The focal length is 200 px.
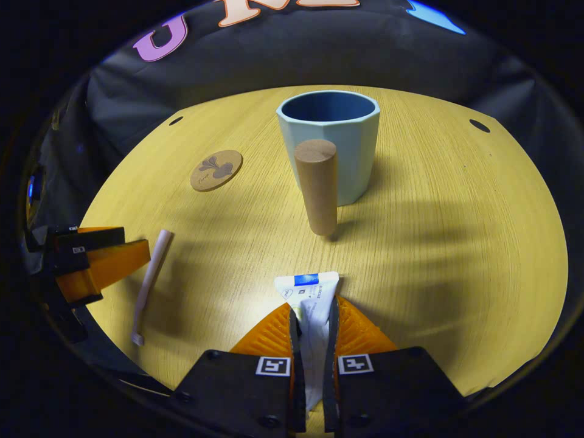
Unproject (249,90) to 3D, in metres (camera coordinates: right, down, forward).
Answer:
(-0.146, -0.456, 0.476)

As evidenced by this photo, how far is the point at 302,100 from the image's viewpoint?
0.494 feet

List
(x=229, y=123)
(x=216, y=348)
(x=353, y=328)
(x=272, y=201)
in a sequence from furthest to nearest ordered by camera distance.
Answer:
1. (x=229, y=123)
2. (x=272, y=201)
3. (x=216, y=348)
4. (x=353, y=328)

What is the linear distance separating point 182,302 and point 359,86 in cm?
61.8

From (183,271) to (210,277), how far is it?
4.1cm

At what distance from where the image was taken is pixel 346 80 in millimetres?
385

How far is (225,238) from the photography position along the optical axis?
19.8cm

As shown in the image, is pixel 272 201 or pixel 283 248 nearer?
pixel 283 248

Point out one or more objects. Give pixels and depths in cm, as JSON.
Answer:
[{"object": "toothpaste tube", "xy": [309, 292], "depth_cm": 13.1}, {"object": "pale blue cup", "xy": [355, 154], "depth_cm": 13.4}, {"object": "wooden desktop", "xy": [457, 231], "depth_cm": 14.5}]

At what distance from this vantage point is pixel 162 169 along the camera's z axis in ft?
1.025

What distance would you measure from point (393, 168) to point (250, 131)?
0.245 metres

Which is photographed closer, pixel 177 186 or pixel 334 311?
pixel 334 311

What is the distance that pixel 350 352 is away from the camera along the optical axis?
0.068 metres

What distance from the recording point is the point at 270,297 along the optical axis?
0.156m

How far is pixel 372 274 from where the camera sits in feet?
0.484

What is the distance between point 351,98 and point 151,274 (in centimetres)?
30.7

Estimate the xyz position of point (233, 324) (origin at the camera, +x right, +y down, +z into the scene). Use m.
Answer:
(-0.055, 0.107, 0.147)

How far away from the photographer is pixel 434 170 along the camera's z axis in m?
0.191
